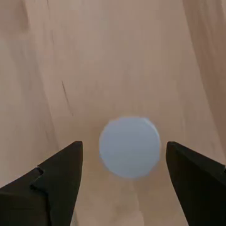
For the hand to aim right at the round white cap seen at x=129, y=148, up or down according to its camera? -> Nudge it up.
